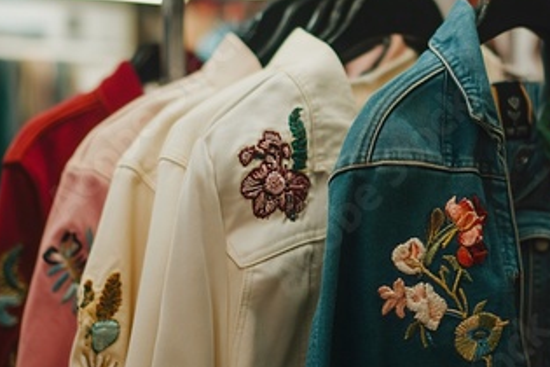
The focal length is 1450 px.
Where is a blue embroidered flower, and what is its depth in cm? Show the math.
Position in the image: (67, 264)
Endpoints: (63, 303), (70, 231)
Span in pixels = √((70 - 63)² + (303 - 231)²) = 72 px
Physical span ≈ 8.7 cm
Distance = focal length · physical span / span in pixels = 1450 · 8.7 / 72 = 175.2 cm
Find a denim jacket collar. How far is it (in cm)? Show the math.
Position in the image: (467, 62)
Endpoints: (451, 7), (500, 135)
Span in pixels = √((500 - 451)² + (135 - 7)²) = 137 px
Physical span ≈ 14.7 cm
Distance = focal length · physical span / span in pixels = 1450 · 14.7 / 137 = 155.6 cm
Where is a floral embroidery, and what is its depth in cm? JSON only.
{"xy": [447, 282], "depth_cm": 151.5}
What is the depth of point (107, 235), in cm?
167.6
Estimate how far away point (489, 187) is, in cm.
156.7
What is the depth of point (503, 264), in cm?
154.3
